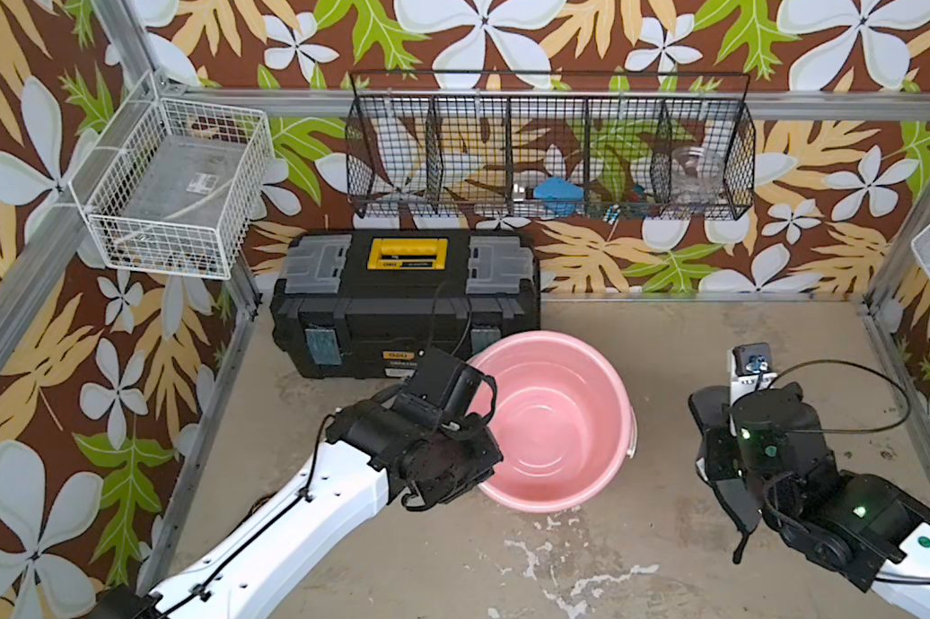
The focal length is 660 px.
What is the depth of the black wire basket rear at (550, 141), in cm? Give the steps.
Opposite edges: (549, 208), (551, 74)
Physical size ~ 19.2 cm
Size in the image = sqrt((551 - 549)**2 + (208 - 74)**2) = 134 px
Distance = focal length * physical size / size in the image = 660 * 19.2 / 134 = 94.6 cm
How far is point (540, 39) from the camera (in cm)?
89.3
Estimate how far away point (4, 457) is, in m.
0.677
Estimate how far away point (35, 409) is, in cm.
72.2
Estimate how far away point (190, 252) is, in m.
0.801
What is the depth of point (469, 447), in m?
0.713
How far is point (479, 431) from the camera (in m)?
0.730
